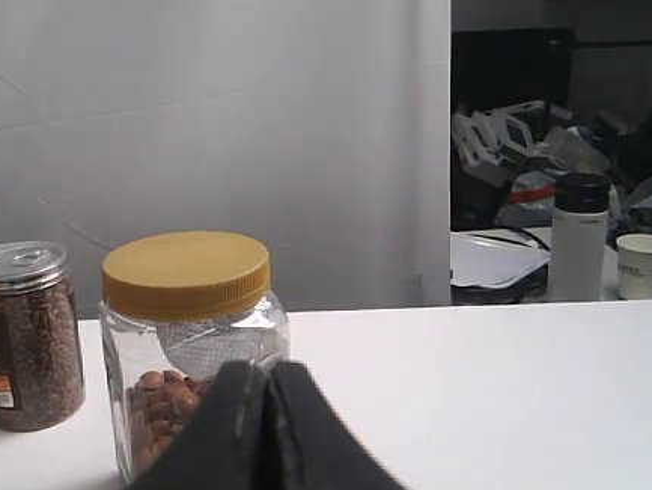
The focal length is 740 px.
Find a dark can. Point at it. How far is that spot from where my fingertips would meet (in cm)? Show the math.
Where the fingertips would meet: at (262, 454), depth ≈ 12.0 cm
Dark can: at (21, 309), depth ≈ 51.2 cm
Forward = object depth - fingertip depth = 51.2 - 12.0 = 39.2 cm
Right of the fingertips ≈ -16.1 cm
Down from the fingertips ≈ 1.1 cm
Distance = √(forward² + right² + down²) = √(39.2² + (-16.1)² + 1.1²) = 42.4 cm
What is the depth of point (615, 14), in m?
3.881
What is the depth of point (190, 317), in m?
0.378
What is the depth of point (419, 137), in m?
0.897
